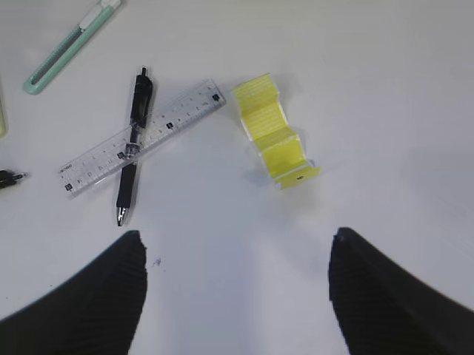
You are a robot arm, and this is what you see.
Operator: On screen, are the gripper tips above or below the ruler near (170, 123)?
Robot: below
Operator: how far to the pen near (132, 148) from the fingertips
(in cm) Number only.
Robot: 22.6
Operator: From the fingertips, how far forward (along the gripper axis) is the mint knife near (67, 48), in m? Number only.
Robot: 0.278
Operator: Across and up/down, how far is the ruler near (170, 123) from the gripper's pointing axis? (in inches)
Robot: left 2.1 and down 1.2
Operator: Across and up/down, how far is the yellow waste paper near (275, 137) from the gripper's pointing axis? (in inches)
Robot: right 1.5 and down 1.5
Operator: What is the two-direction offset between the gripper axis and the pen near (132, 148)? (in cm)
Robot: left 8.8 and down 4.8
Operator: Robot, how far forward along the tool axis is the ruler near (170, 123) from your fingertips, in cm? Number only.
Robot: 21.7
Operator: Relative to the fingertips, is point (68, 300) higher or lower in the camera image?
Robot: lower
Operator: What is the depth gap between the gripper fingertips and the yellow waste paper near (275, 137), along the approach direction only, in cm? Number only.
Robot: 19.9
